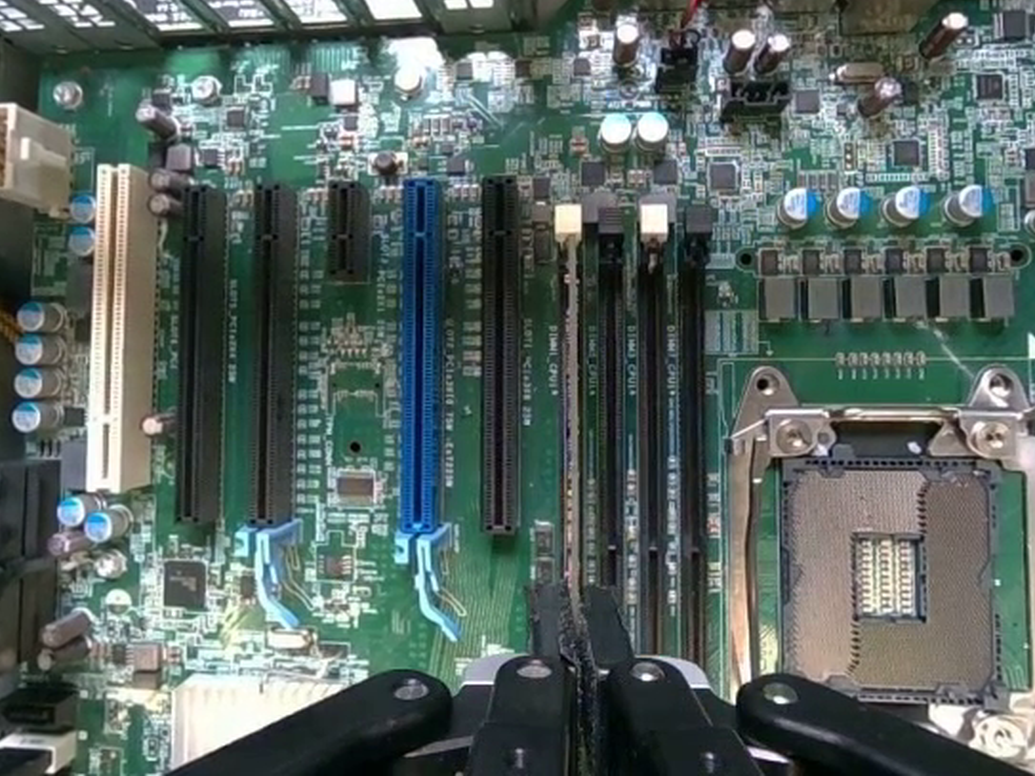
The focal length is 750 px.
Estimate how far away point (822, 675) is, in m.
0.18
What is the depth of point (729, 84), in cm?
18.9
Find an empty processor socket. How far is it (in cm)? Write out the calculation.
Location: (889, 557)
Edge pixels: (890, 458), (890, 696)
Span in pixels = 696 - 458 = 238 px
Real span ≈ 5.8 cm
Depth = focal length · real span / span in pixels = 750 · 5.8 / 238 = 18.3 cm
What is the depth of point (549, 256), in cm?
19.8
